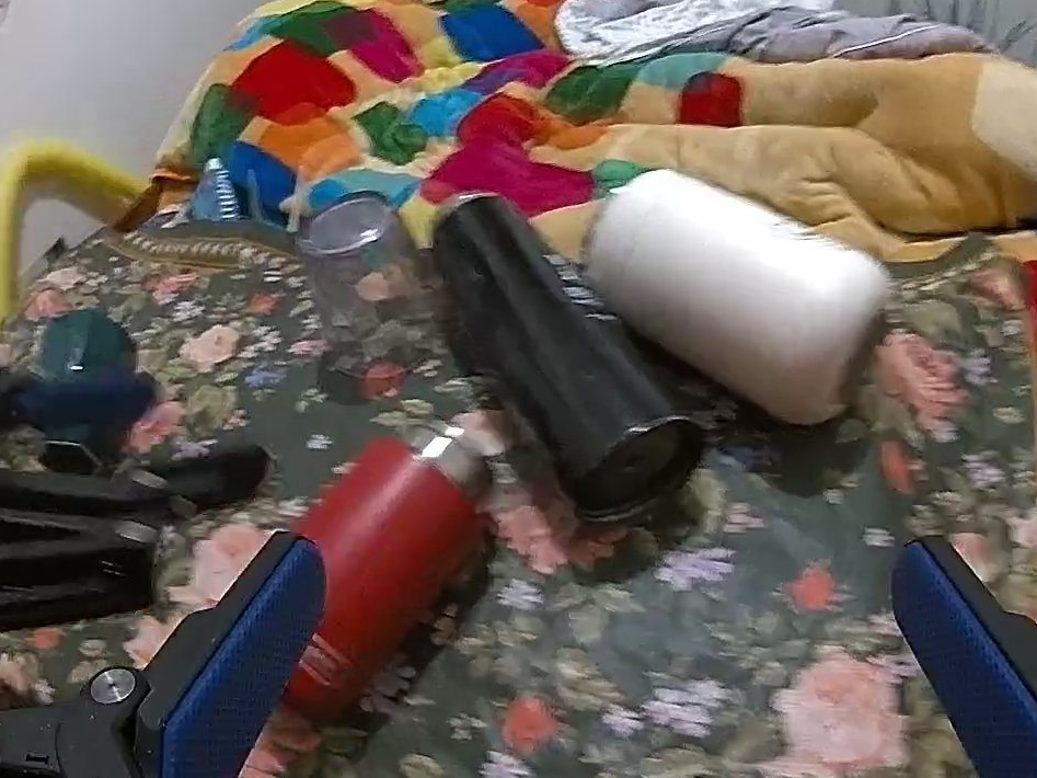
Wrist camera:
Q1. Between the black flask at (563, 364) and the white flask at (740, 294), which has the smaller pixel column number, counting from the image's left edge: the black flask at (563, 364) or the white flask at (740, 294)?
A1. The black flask.

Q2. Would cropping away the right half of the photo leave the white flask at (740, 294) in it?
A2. No.

